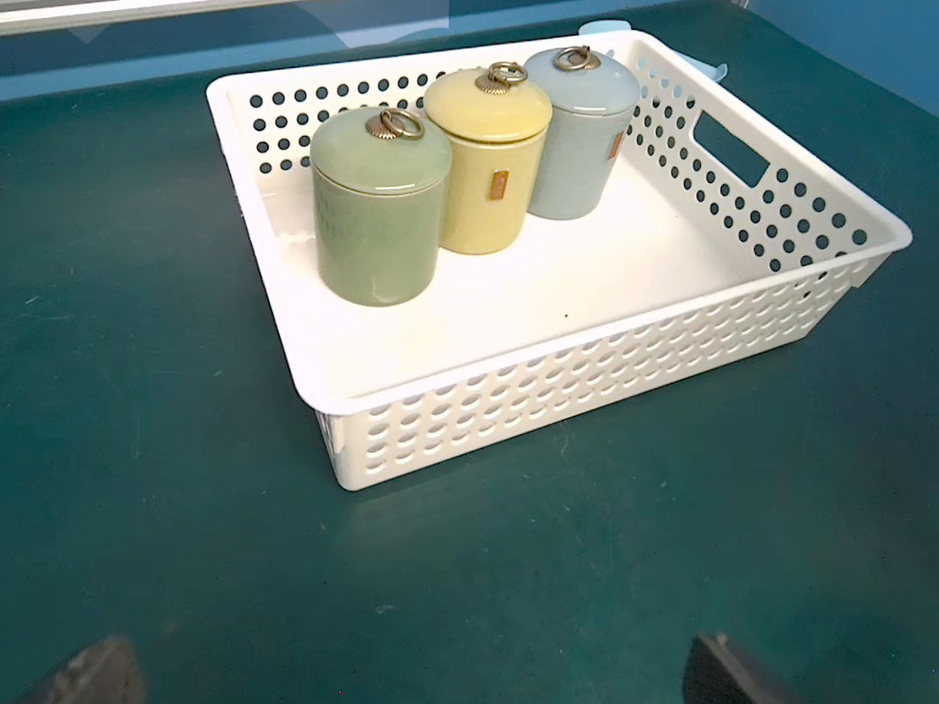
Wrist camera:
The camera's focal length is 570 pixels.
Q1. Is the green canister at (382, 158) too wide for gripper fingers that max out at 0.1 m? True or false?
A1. false

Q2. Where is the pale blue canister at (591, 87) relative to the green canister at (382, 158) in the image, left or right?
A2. right

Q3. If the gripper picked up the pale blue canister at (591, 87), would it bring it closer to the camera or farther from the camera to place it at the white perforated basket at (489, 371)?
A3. closer

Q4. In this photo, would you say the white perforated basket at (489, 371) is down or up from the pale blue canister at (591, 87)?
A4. down

